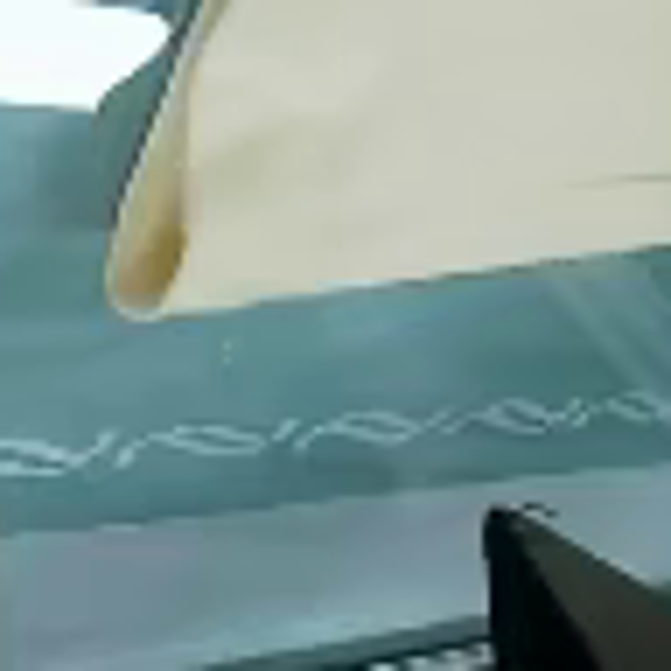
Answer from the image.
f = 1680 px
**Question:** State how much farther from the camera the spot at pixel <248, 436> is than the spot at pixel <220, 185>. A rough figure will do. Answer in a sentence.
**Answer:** The gap is 5cm.

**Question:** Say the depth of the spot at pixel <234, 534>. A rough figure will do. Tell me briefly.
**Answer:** 29cm from the camera.

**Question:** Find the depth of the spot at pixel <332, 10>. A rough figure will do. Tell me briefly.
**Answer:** Depth: 21cm.

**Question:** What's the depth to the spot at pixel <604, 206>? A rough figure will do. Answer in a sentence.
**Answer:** The spot at pixel <604, 206> sits about 27cm away.

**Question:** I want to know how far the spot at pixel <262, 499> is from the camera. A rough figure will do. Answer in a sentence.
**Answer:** The depth is 28cm.

